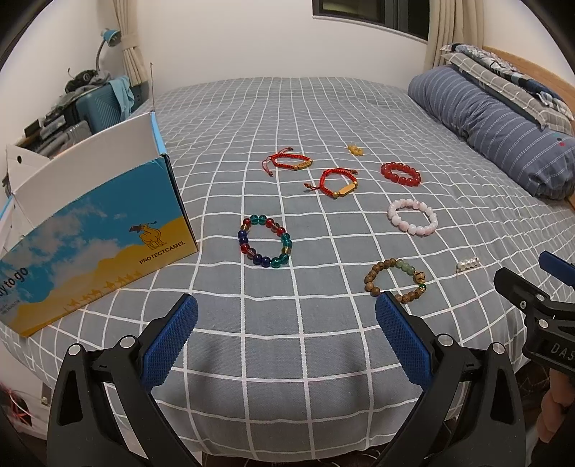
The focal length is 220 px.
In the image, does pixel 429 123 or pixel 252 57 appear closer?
pixel 429 123

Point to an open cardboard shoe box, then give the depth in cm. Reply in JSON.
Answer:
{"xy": [107, 230], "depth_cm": 14.7}

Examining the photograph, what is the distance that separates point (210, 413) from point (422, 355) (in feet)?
0.493

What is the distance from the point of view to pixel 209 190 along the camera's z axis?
0.970 feet

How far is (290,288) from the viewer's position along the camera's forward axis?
195mm

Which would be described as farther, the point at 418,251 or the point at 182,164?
the point at 182,164

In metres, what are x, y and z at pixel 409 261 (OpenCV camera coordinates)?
(0.134, 0.028, 0.212)

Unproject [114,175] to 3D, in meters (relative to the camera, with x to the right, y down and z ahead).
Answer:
(-0.300, -0.106, 0.292)

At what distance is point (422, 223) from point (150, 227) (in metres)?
0.314

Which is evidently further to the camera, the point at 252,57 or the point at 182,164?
the point at 252,57

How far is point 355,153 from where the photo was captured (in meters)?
0.395

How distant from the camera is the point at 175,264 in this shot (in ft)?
0.705

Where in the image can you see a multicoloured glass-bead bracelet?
(265, 239)

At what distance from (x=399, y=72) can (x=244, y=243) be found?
4.466 ft

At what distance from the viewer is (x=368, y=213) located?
0.262 m

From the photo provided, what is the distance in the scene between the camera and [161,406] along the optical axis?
4.49 inches

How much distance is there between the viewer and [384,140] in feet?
1.570

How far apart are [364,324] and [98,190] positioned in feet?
0.790

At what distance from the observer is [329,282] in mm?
199
